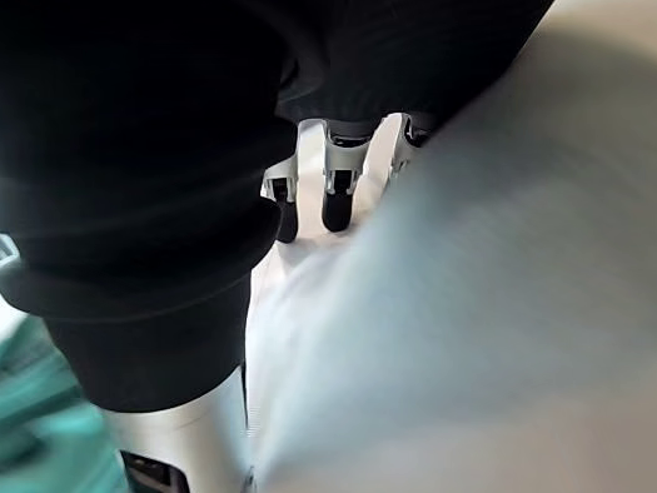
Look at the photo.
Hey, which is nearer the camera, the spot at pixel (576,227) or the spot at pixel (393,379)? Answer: the spot at pixel (576,227)
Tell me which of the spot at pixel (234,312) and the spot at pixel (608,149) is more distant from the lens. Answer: the spot at pixel (608,149)
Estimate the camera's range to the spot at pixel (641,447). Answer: about 7.9 cm
